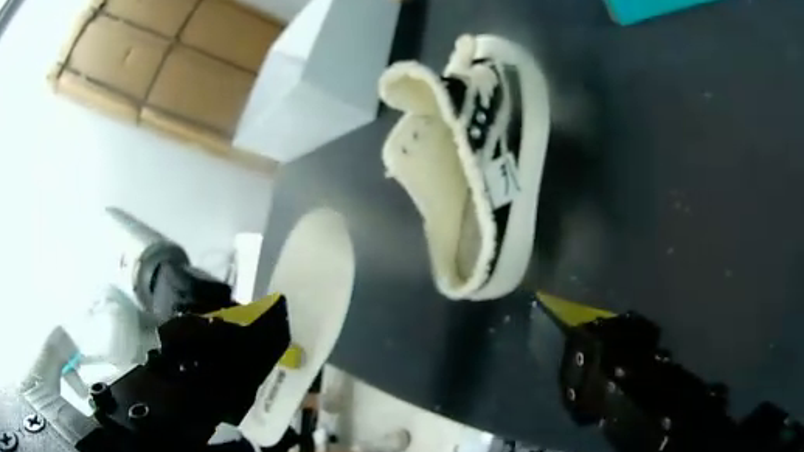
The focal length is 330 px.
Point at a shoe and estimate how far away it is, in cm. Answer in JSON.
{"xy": [466, 146], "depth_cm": 21.7}
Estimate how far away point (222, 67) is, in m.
1.31
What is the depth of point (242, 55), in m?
1.39
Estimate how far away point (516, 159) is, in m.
0.25
